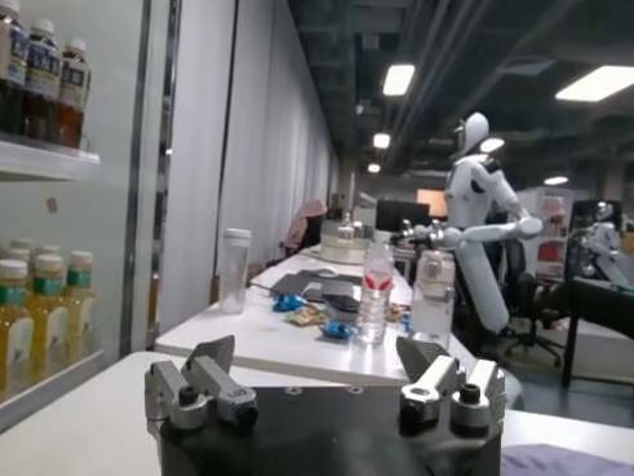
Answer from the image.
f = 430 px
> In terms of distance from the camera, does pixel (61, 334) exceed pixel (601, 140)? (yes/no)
no
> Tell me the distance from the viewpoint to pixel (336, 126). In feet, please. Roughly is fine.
27
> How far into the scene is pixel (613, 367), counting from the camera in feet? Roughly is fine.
12
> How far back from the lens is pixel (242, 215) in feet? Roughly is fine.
13
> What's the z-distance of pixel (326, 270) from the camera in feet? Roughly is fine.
6
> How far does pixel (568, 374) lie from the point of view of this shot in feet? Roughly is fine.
10
